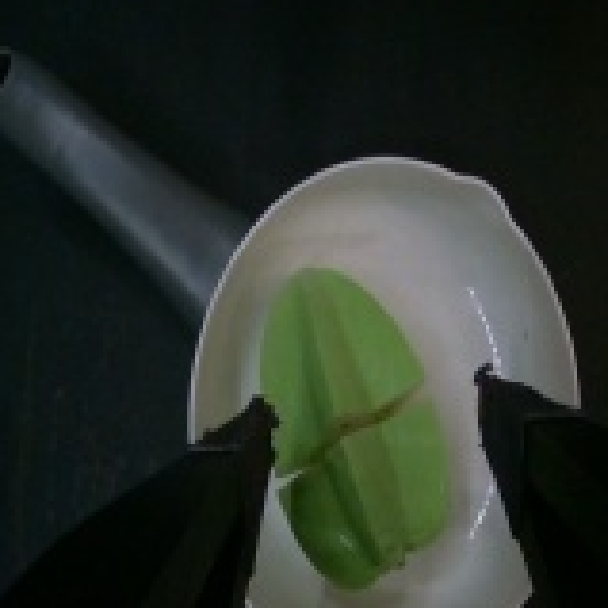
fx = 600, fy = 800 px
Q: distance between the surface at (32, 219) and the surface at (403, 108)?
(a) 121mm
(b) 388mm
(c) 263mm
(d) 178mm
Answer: a
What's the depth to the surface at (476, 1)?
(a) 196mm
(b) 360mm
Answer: a
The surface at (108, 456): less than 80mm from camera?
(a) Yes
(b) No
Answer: b
